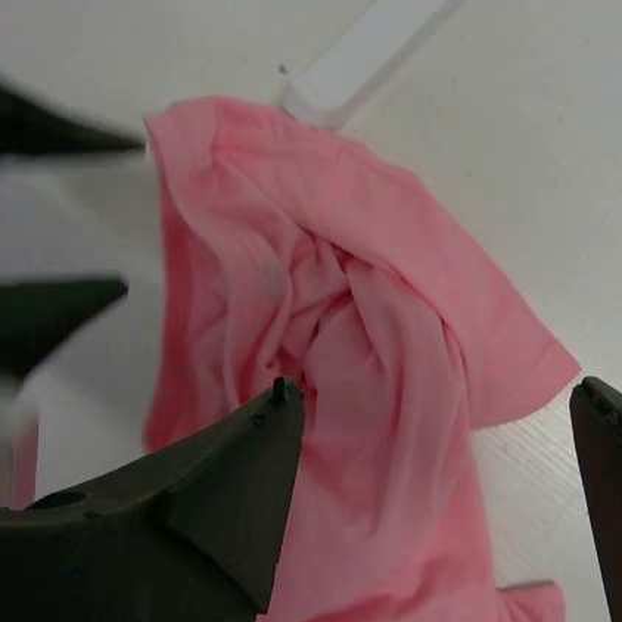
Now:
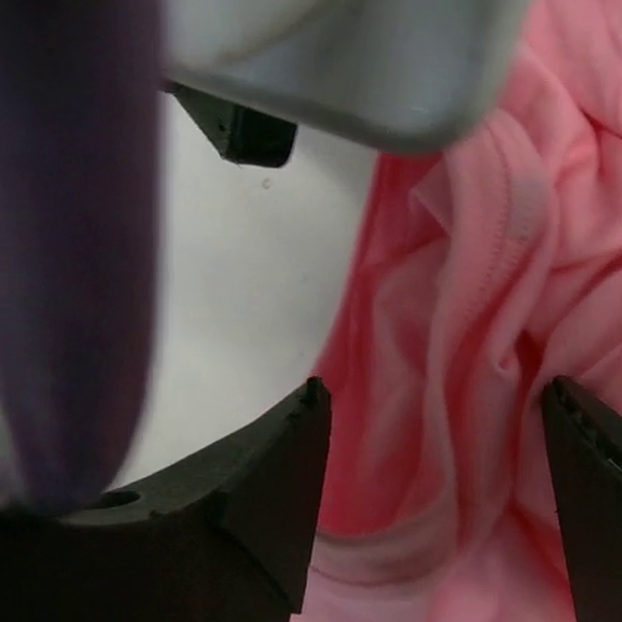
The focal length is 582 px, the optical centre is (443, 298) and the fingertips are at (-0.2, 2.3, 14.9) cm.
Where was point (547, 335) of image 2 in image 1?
[297, 353]
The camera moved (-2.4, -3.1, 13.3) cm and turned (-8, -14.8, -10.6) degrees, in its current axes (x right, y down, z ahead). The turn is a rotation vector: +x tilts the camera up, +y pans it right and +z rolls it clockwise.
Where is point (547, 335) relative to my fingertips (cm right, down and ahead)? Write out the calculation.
In image 1: (297, 353)
Lens distortion: small
Without the rotation = (297, 353) rotated by (8, 14.8, 10.6) degrees = (450, 258)
Parallax in x = 450 - 547 = -97 px
Pixels from centre = 450 - 443 = 7 px
Depth = (focal length * move right - pixels from centre * move ahead) / parallax = (582 * (-2.4) - 7 * 13.3) / (-97) = (-1396.8 - 93.1) / (-97) = -1489.9 / (-97) = 15.4 cm
Right of the camera = (x - centre x) * depth / focal length = (547 - 443) * 15.4 / 582 = 2.8 cm
Down from the camera = (y - centre y) * depth / focal length = (335 - 298) * 15.4 / 582 = 1.0 cm
From the fingertips = (right, down, depth) - fingertips = (2.8, 1.0, 15.4) - (-0.2, 2.3, 14.9) = (3.0, -1.3, 0.5) cm
Between the fingers? maybe
